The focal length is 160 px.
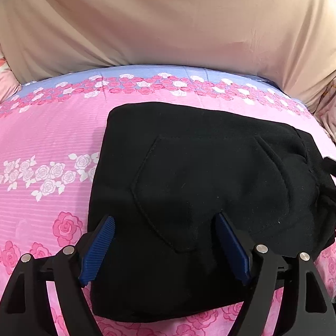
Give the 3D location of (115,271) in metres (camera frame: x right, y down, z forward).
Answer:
(-0.036, 0.072, 0.093)

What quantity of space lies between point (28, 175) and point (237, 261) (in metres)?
0.256

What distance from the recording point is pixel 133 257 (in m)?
0.101

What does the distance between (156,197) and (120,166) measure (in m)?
0.046

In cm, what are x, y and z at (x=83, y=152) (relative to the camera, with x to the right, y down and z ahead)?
(-11.6, -2.2, 20.3)

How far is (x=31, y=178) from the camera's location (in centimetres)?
16.6

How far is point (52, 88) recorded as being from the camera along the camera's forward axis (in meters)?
0.339

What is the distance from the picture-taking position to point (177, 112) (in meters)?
0.189

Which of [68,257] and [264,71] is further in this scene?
[264,71]

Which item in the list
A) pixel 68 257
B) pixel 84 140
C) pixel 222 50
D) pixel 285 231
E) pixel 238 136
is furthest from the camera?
pixel 222 50

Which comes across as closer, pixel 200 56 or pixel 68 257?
pixel 68 257

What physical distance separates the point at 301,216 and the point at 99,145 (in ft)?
0.871

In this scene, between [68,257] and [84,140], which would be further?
[84,140]

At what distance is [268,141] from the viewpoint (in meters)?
0.174

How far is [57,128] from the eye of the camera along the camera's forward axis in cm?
23.0

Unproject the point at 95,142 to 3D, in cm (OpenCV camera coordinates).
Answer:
(-10.4, -3.8, 21.7)

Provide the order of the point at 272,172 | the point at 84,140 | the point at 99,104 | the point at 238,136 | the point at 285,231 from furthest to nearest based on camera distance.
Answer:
the point at 99,104, the point at 84,140, the point at 238,136, the point at 272,172, the point at 285,231

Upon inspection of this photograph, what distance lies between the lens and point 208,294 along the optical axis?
8.5cm

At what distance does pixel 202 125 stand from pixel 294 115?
1.496ft

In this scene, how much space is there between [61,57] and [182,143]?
51.3 centimetres

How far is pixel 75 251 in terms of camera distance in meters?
0.065

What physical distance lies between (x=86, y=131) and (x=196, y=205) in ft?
0.671

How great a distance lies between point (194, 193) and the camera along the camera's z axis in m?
0.131
